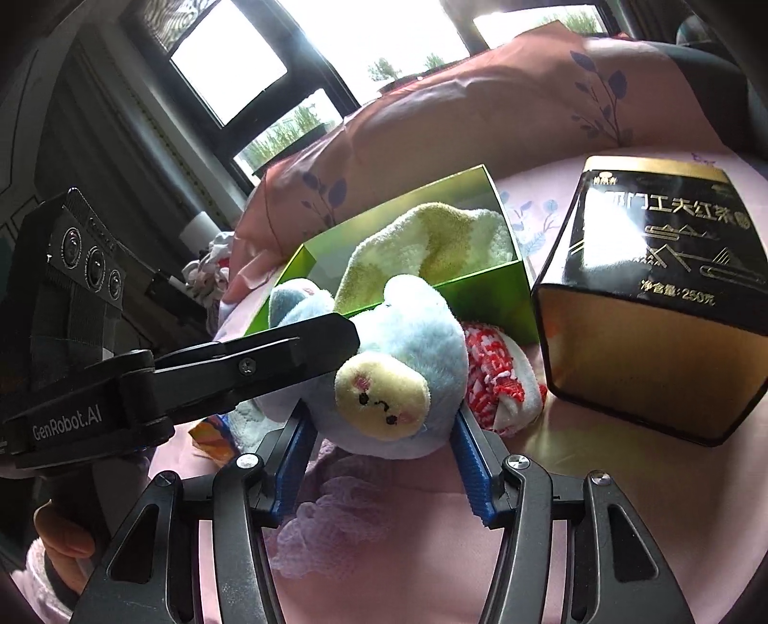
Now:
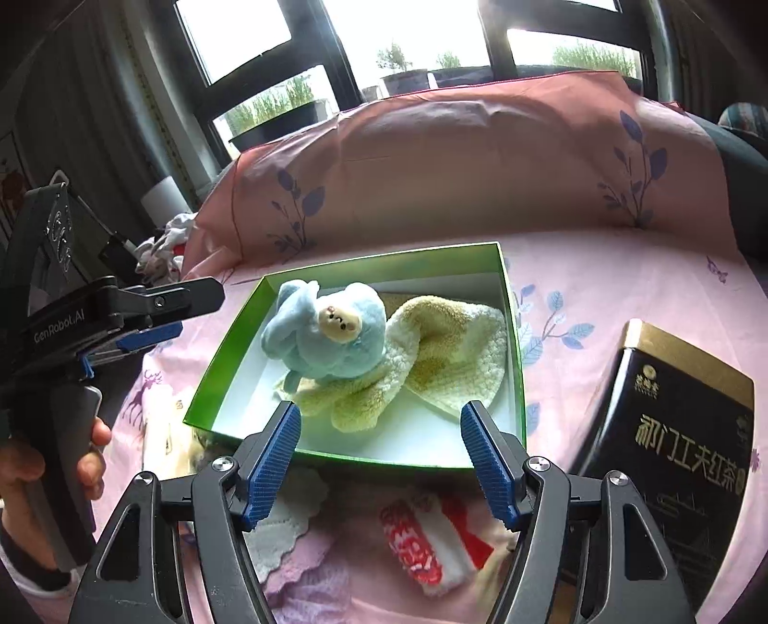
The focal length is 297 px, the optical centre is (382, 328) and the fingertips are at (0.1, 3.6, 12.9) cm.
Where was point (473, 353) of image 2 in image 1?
[484, 249]
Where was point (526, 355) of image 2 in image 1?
[532, 246]
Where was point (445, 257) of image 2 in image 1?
[444, 187]
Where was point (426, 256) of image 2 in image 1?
[429, 190]
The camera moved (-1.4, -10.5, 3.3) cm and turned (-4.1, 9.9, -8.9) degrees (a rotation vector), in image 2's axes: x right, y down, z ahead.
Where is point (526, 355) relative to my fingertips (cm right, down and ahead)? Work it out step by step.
In image 1: (532, 246)
Lens distortion: too large to triangulate
Depth by eye ≈ 24.2 cm
Right of the camera ≈ 12.9 cm
Down from the camera ≈ 2.5 cm
From the fingertips = (right, down, depth) - fingertips = (12.9, 2.5, 24.2) - (0.1, 3.6, 12.9) = (12.8, -1.1, 11.3) cm
Between the fingers? no
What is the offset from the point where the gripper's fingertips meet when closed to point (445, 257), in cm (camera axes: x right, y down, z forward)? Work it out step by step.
In image 1: (444, 187)
Lens distortion: too large to triangulate
Depth by eye ≈ 27.0 cm
Right of the camera ≈ 6.0 cm
Down from the camera ≈ -6.7 cm
From the fingertips = (right, down, depth) - fingertips = (6.0, -6.7, 27.0) - (0.1, 3.6, 12.9) = (5.9, -10.3, 14.1) cm
Between the fingers? no
